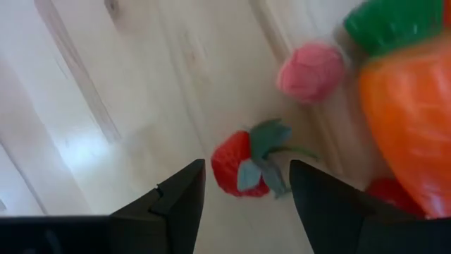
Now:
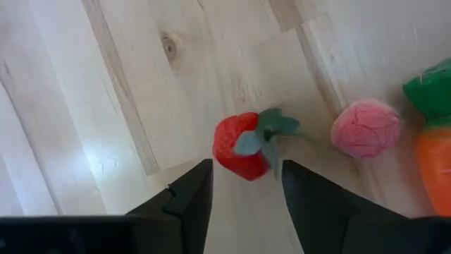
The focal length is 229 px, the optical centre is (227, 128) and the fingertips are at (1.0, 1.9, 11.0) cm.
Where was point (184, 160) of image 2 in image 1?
[145, 124]
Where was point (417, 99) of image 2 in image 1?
[356, 30]
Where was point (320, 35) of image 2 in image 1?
out of view
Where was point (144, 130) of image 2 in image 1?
[100, 99]
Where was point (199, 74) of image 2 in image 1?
[145, 31]
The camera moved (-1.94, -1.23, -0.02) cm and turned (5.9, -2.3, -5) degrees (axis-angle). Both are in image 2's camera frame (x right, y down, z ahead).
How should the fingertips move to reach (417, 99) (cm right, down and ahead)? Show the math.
Same point in image 1: (356, 30)
Lens distortion: small
Corrected for the turn = (356, 30) rotated by (-5.9, 2.3, 5) degrees = (371, 66)
Disparity in x = 371 − 417 = -46 px
Pixels from centre = 371 − 227 = 144 px
Depth = (focal length × move right − pixels from centre × move ahead) / disparity = (229 × (-1.94) − 144 × (-0.02)) / (-46) = (-444.26 − (-2.88)) / (-46) = -441.38 / (-46) = 9.6 cm
Right of the camera ≈ 8.1 cm
Down from the camera ≈ -1.3 cm
From the fingertips = (right, down, depth) − fingertips = (8.1, -1.3, 9.6) − (1.0, 1.9, 11.0) = (7.1, -3.2, -1.4) cm
Between the fingers? no
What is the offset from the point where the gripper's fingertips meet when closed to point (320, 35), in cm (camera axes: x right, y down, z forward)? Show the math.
Same point in image 1: out of view, so can't triangulate
Depth ≈ 11.1 cm
Right of the camera = (x − centre x) × depth / focal length = (320 − 227) × 11.1 / 229 = 4.5 cm
Down from the camera = (y − centre y) × depth / focal length = (35 − 128) × 11.1 / 229 = -4.5 cm
From the fingertips = (right, down, depth) − fingertips = (4.5, -4.5, 11.1) − (1.0, 1.9, 11.0) = (3.5, -6.4, 0.1) cm
Between the fingers? no
